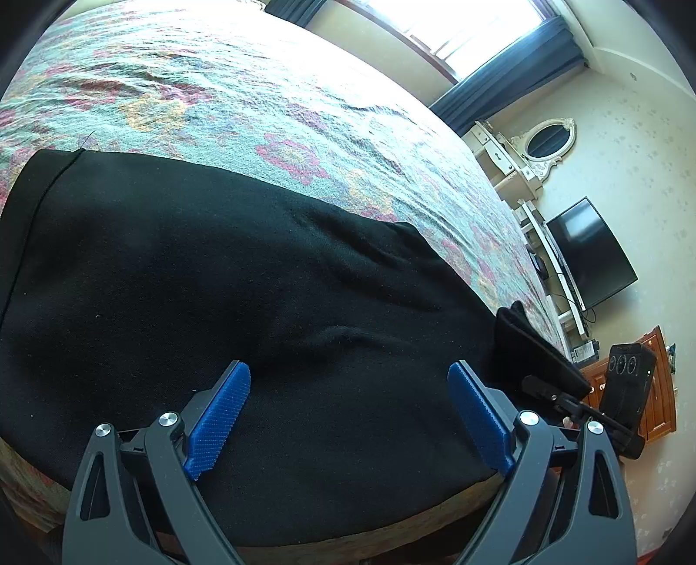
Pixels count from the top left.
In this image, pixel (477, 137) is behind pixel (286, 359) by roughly 226.8 cm.
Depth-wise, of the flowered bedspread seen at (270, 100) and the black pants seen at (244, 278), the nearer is the black pants.
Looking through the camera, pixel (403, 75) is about 224.6 cm away.
